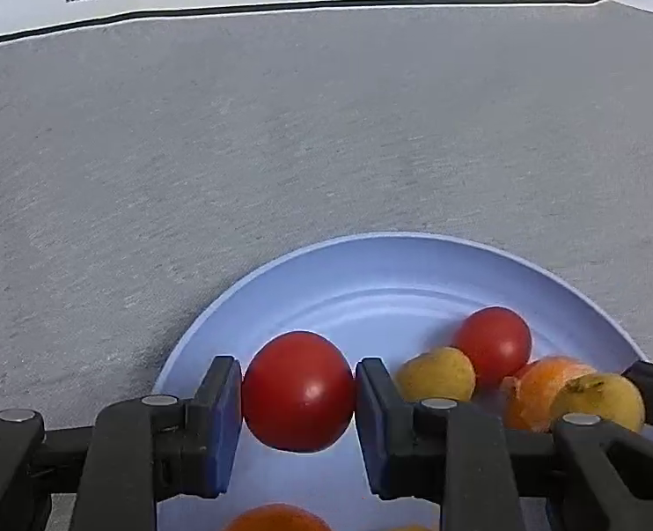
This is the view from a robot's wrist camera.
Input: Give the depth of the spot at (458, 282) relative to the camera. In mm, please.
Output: 263
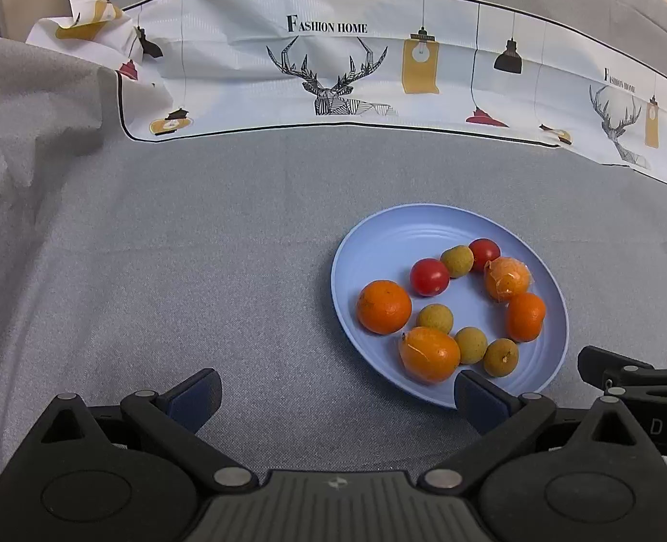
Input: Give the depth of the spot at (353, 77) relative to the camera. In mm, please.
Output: 521
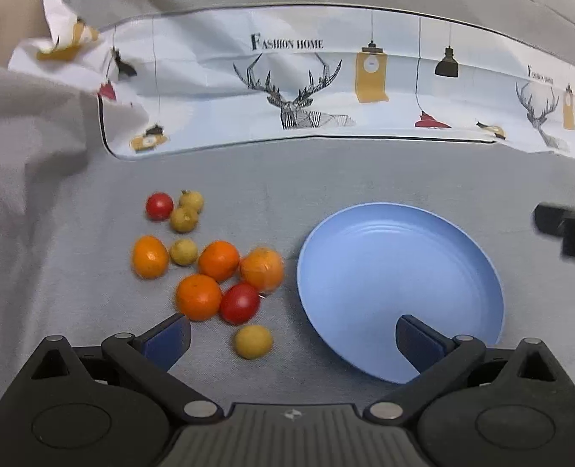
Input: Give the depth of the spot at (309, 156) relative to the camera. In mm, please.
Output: 421
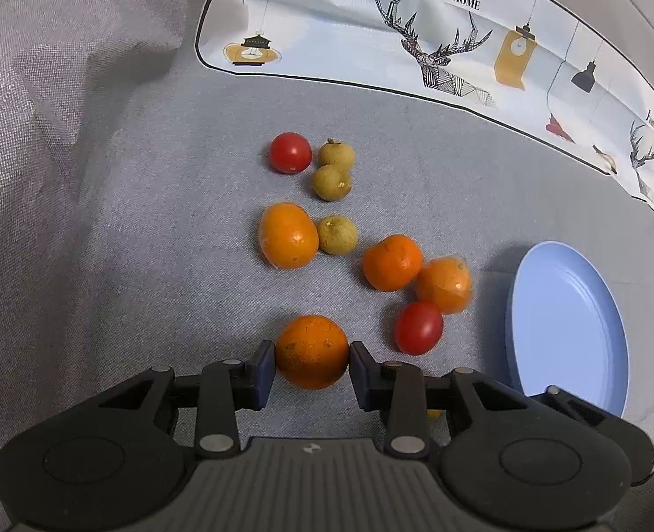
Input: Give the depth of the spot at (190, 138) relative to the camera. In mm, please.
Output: 230
